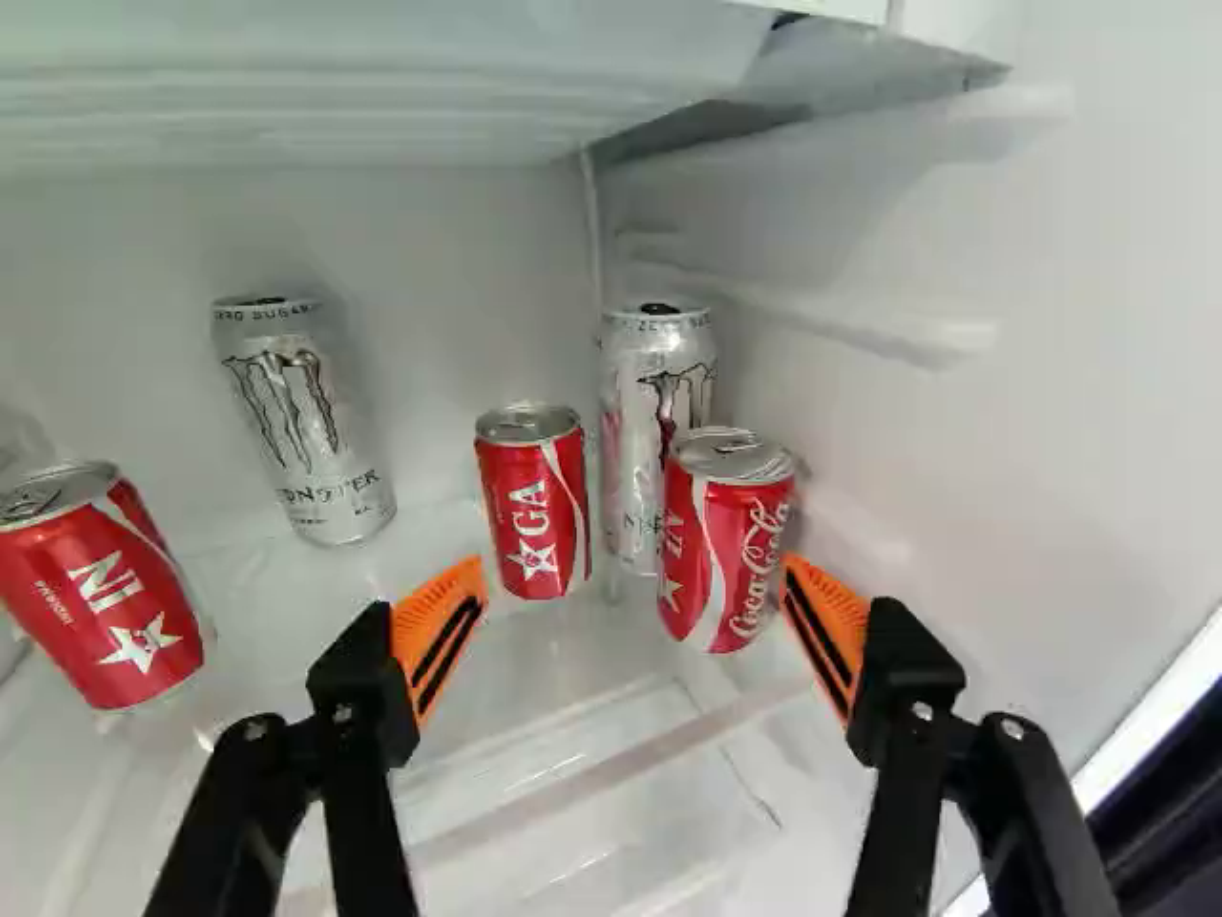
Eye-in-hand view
[request] Tell me the actual length of the tall silver-and-red can at pixel 728,476. Round it.
[reply] roughly 11 cm
[request] Not the pixel distance, the real one: how far is the red can at pixel 527,444 from the tall silver can at pixel 281,344? Round it.
[reply] roughly 15 cm
[request] open gripper how much for the red can at pixel 527,444? Round it.
[reply] roughly 5 cm
[request] Need the closer of the tall silver-and-red can at pixel 728,476 and the tall silver can at pixel 281,344 to the camera.
[reply] the tall silver-and-red can
[request] What gripper opening do I need for the tall silver-and-red can at pixel 728,476? Round it.
[reply] roughly 5 cm
[request] Compute the depth of the red can at pixel 527,444 in camera coordinates. Round it.
[reply] roughly 22 cm
